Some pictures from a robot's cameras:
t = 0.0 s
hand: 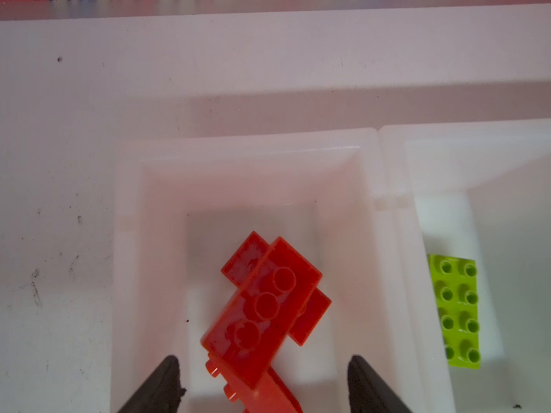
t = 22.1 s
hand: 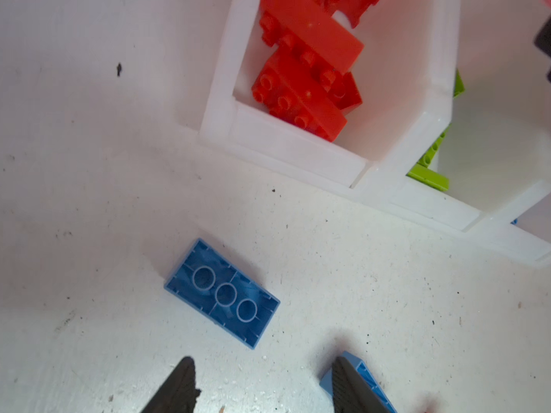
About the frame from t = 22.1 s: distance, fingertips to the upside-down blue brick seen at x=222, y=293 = 6.4 centimetres
